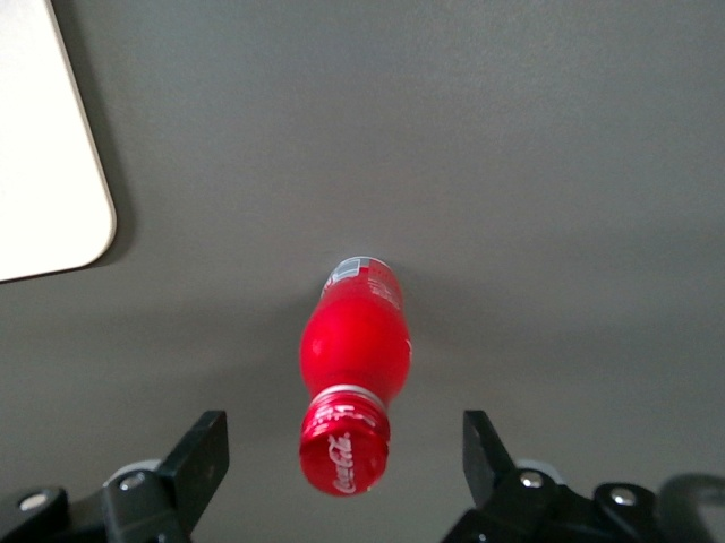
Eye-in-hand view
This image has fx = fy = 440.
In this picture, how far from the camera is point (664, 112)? Around 28.3 centimetres.
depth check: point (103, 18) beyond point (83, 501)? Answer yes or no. Yes.
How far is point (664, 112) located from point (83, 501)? Around 35.5 centimetres.
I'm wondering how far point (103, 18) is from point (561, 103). Around 29.0 centimetres.
